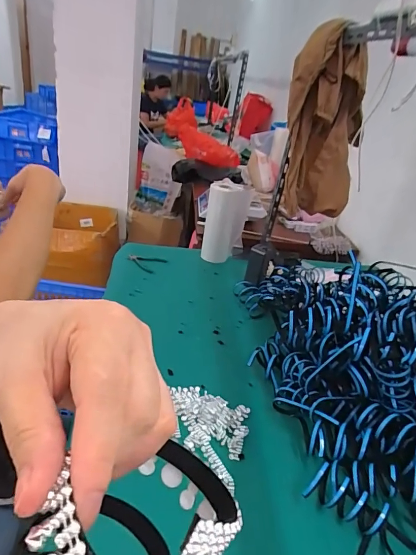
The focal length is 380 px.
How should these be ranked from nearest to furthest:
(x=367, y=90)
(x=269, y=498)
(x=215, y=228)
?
1. (x=269, y=498)
2. (x=367, y=90)
3. (x=215, y=228)

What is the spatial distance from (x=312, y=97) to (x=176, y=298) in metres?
0.626

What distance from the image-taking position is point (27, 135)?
2.411 m

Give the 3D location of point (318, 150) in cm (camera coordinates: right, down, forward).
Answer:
(31.4, -36.0, 108.7)

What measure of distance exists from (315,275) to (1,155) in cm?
239.7

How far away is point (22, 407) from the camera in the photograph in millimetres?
147

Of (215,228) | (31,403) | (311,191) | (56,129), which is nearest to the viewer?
(31,403)

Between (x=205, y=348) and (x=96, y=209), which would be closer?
(x=205, y=348)

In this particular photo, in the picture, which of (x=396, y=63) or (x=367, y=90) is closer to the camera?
(x=396, y=63)

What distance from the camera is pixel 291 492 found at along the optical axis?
608 millimetres

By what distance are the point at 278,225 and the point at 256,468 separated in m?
1.351

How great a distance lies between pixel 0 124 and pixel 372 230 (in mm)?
2152

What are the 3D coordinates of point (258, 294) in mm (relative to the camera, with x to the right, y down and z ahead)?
(143, 48, 1075)

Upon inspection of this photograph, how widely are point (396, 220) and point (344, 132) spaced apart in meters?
0.538

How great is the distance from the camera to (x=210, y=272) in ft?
4.050

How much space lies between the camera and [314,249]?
1.640 metres

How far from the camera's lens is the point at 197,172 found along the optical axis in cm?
245.8

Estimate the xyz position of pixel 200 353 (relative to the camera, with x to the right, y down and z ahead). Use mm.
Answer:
(-17, 181, 908)

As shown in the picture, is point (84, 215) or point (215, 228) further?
point (84, 215)

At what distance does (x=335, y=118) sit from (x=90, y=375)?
1.021m

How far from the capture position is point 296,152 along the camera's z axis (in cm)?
105.7

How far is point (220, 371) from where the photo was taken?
33.57 inches

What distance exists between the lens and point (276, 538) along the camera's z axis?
575 millimetres
